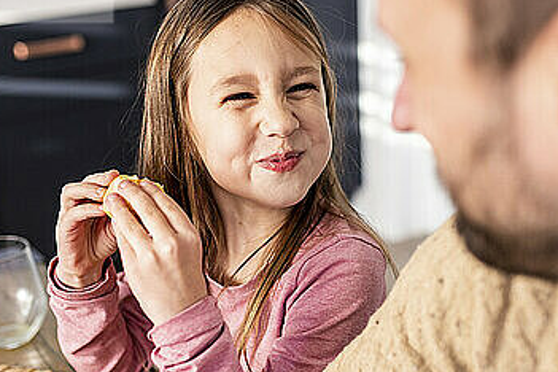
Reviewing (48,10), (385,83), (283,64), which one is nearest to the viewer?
(283,64)

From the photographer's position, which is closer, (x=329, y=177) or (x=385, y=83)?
(x=329, y=177)

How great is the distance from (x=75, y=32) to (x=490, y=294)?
7.78 feet

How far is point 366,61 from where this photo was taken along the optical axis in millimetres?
3611

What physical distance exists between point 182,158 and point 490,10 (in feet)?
2.65

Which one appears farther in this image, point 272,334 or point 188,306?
point 272,334

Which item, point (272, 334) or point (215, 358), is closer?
point (215, 358)

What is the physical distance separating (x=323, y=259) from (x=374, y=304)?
0.08 meters

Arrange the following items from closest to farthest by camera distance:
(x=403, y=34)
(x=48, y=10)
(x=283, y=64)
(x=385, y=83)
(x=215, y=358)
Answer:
(x=403, y=34) < (x=215, y=358) < (x=283, y=64) < (x=48, y=10) < (x=385, y=83)

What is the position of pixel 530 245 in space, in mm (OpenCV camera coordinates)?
(162, 38, 605)

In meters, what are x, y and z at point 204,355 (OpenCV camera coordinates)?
(-0.08, 0.17, 0.97)

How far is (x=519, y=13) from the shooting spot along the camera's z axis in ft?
1.72

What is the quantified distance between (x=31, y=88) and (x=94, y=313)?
188 centimetres

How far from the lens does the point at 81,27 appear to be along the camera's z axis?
2964mm

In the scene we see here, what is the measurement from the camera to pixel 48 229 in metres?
3.08

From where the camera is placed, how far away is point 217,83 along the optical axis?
46.1 inches

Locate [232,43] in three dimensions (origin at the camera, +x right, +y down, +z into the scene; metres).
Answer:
(-0.06, -0.17, 1.17)

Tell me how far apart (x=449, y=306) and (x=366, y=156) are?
116 inches

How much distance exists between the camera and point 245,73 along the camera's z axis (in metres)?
1.16

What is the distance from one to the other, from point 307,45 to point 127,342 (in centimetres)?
43

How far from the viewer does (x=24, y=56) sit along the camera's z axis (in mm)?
2875

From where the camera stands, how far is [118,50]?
10.0ft

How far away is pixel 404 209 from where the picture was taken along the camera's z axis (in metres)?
3.67
